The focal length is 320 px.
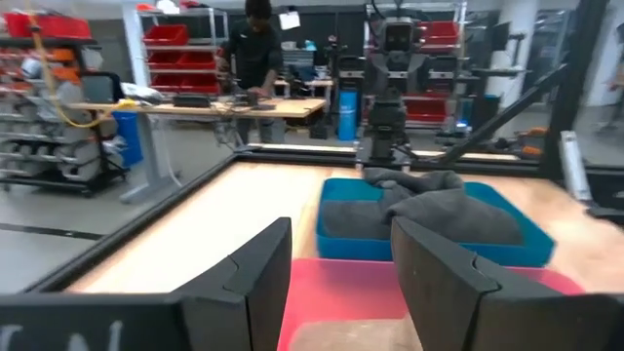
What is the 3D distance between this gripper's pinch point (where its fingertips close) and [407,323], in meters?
0.189

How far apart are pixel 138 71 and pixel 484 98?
479.2cm

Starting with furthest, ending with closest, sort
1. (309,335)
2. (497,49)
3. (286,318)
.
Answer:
(497,49) → (286,318) → (309,335)

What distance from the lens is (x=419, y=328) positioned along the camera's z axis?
0.278 feet

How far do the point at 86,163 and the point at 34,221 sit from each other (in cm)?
63.3

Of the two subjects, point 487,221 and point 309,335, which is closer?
point 309,335

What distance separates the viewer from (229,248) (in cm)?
45.1

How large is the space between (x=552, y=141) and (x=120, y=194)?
3.150m

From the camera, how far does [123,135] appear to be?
10.943ft

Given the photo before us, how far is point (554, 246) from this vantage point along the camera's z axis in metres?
0.331

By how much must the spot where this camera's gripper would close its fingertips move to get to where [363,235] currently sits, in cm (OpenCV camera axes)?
(4.9, 5.1, 27.7)

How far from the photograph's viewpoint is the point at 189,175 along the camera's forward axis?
3.120m

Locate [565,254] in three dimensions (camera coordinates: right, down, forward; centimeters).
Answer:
(35.2, 10.7, 43.7)

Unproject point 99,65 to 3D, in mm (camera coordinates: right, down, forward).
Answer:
(-1897, -995, 2760)

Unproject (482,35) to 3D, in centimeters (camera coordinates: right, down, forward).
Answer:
(202.0, -172.2, 377.3)

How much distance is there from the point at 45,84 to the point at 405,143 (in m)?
2.962

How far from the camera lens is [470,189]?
1.622 ft

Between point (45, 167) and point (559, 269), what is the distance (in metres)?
3.748

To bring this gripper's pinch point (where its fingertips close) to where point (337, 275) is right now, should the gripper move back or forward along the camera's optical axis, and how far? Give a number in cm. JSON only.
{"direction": "forward", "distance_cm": 19.6}

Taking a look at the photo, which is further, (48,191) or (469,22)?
(469,22)

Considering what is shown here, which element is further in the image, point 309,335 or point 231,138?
point 231,138

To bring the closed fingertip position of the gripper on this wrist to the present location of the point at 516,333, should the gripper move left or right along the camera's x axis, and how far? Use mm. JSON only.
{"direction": "right", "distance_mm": 22}

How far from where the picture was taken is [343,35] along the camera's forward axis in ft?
14.158

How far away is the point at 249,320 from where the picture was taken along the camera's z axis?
6.0 centimetres

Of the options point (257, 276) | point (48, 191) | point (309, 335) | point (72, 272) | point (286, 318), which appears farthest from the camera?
point (48, 191)

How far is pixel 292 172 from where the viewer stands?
75.1cm

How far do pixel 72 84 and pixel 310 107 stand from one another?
1930mm
